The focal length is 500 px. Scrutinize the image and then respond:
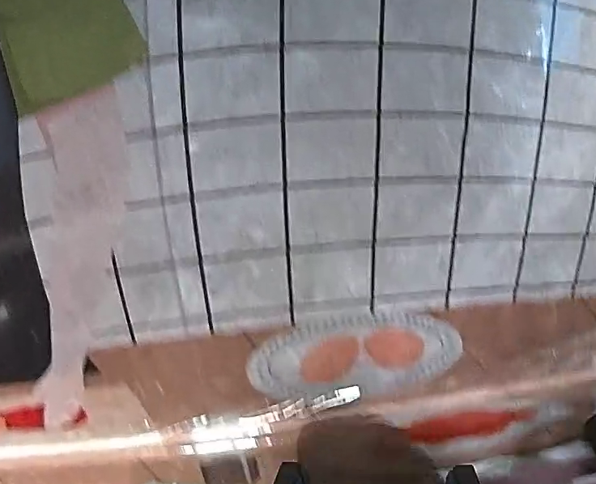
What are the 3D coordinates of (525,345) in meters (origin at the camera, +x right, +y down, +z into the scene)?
(0.135, 0.058, 0.269)

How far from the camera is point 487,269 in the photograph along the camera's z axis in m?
0.247

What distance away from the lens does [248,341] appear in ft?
0.812

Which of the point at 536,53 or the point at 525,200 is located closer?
the point at 536,53

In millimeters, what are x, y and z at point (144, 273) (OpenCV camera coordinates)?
(-72, 13, 228)

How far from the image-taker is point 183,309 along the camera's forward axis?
237mm

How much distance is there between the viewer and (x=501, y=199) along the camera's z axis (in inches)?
9.14

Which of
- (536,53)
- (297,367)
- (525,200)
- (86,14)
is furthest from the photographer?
(297,367)

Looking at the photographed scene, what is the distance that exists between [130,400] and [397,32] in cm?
22.5

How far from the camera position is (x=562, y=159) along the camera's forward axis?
226 mm

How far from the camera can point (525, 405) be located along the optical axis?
274mm

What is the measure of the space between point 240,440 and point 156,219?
0.432 ft

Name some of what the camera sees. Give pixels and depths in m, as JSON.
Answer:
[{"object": "metal spoon", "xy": [372, 475], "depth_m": 0.111}, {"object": "black grid", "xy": [372, 123], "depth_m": 0.212}]

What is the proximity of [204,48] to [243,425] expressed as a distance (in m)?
0.194

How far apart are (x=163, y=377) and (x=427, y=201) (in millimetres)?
160

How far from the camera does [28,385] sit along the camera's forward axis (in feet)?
0.793

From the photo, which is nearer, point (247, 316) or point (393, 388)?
point (247, 316)

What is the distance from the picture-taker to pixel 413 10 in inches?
7.62
